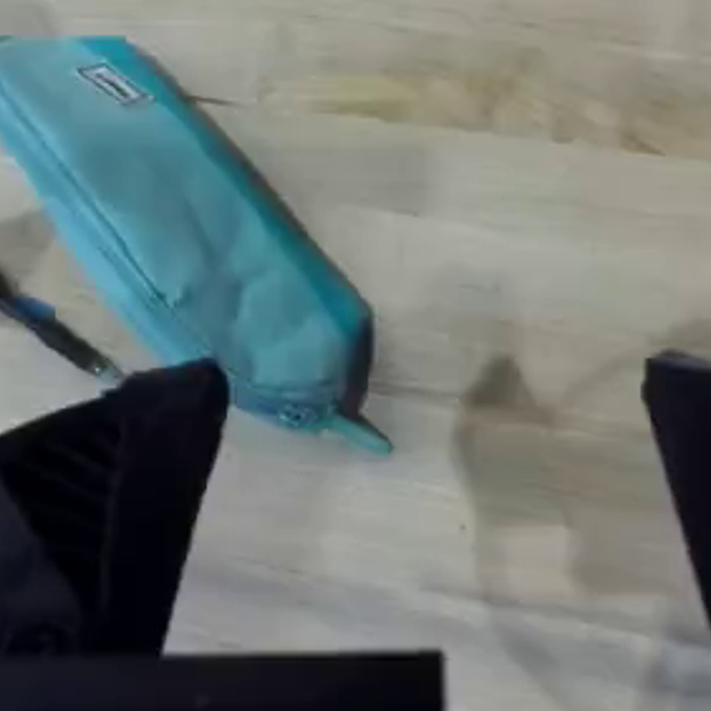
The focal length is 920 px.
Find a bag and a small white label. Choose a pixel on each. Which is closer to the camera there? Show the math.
Bag: pixel (208, 268), depth ≈ 39.8 cm
Small white label: pixel (107, 79), depth ≈ 43.9 cm
Compare the depths: 39.8 < 43.9
Closer to the camera: bag
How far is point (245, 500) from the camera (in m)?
0.462
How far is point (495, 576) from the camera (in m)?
0.438
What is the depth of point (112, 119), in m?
0.418
